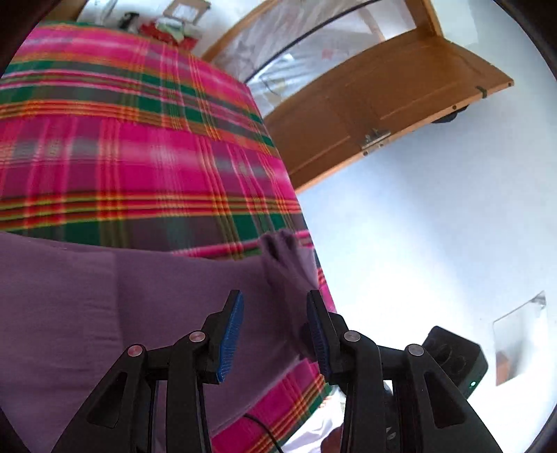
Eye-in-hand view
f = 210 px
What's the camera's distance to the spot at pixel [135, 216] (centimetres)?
17.0
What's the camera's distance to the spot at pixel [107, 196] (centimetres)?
15.1
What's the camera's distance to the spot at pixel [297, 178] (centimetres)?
121.1
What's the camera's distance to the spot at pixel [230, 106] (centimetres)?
38.9
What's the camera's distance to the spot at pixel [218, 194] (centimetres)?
27.0
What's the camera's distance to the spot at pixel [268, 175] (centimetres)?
38.9
